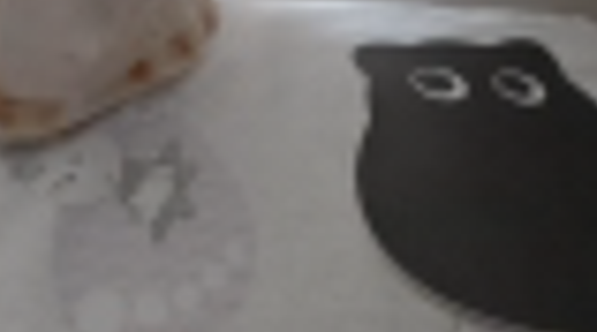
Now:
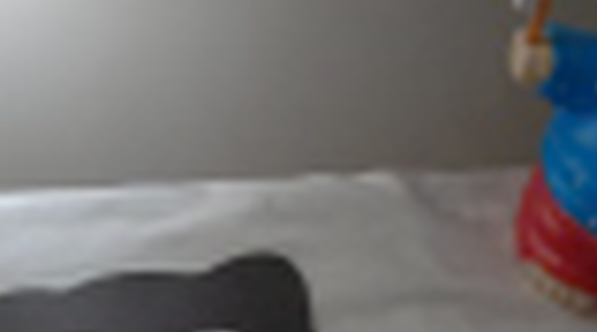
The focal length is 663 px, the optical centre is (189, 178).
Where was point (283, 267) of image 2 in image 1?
[538, 47]
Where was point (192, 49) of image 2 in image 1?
out of view
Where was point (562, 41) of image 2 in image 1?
out of view
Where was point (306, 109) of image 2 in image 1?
hidden
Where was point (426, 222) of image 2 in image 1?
out of view
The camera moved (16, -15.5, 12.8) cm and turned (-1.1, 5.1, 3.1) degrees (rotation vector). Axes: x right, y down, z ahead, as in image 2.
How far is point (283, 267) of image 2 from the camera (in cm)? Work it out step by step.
In image 1: (538, 47)
Lens distortion: too large to triangulate
Depth by eye ~ 30.8 cm
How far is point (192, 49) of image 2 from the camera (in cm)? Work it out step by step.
In image 1: out of view, so can't triangulate
Depth by eye ~ 55.1 cm
